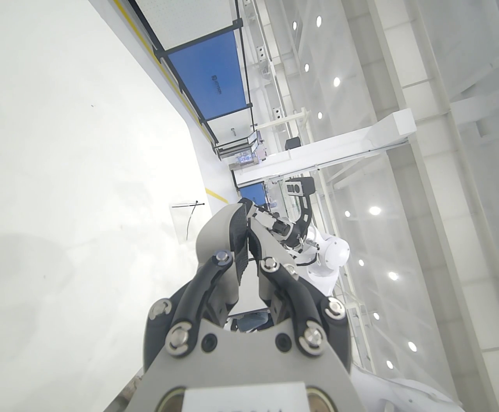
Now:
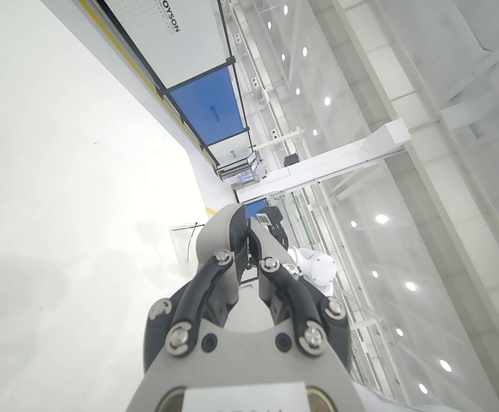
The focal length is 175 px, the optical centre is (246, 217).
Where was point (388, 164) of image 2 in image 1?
[390, 155]
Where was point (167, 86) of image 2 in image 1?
[165, 48]
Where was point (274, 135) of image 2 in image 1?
[277, 114]
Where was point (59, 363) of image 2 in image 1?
[60, 336]
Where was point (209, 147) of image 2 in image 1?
[209, 122]
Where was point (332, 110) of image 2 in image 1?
[340, 93]
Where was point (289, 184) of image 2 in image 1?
[288, 169]
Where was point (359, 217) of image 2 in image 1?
[353, 207]
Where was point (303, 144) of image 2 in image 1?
[306, 127]
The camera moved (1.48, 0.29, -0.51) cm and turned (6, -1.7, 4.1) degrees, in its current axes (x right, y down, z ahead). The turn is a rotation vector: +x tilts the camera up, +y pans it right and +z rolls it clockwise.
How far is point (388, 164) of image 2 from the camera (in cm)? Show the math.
Match in image 1: (390, 155)
Lens distortion: small
With the camera's turn undone = (390, 155) rotated by (-6, 1.7, -4.1) degrees = (390, 164)
Parallax in x = 390 − 388 = 2 px, too small to triangulate
Depth by eye ≈ 320.6 cm
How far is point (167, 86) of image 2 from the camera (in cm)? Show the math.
Match in image 1: (165, 48)
Lens distortion: small
With the camera's turn undone = (165, 48) rotated by (-6, 1.7, -4.1) degrees = (168, 87)
Parallax in x = 168 − 167 = 1 px, too small to triangulate
Depth by eye ≈ 195.6 cm
